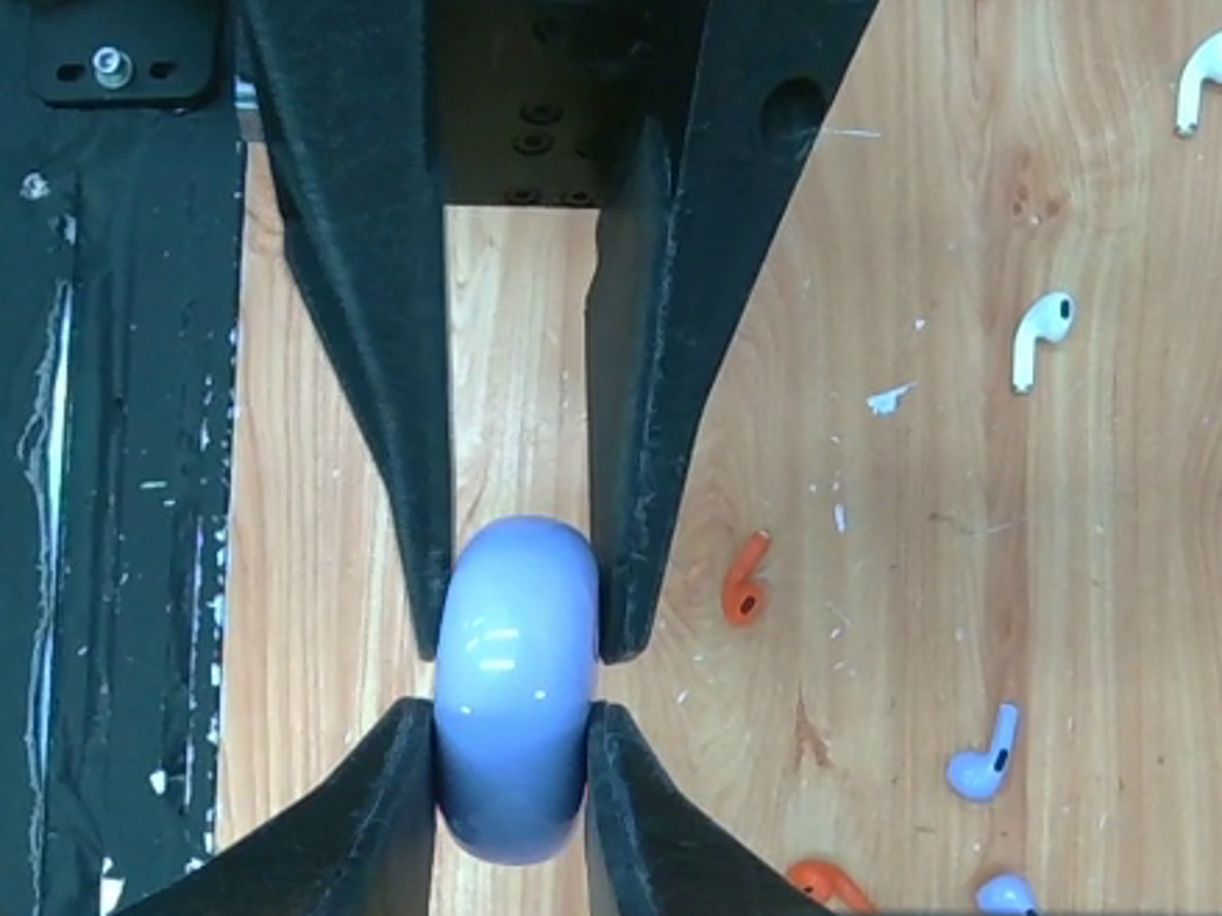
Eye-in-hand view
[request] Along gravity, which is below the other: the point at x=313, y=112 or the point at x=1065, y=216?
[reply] the point at x=1065, y=216
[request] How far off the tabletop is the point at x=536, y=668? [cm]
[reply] 23 cm
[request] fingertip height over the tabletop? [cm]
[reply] 22 cm
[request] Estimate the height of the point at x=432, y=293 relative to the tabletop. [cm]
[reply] 24 cm
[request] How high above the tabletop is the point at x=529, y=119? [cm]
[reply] 21 cm
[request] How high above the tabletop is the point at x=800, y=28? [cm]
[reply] 25 cm
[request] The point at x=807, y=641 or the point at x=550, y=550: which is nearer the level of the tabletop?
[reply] the point at x=807, y=641
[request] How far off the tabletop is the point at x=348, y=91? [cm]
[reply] 26 cm
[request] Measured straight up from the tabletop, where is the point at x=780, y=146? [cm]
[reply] 24 cm
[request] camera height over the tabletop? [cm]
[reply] 37 cm
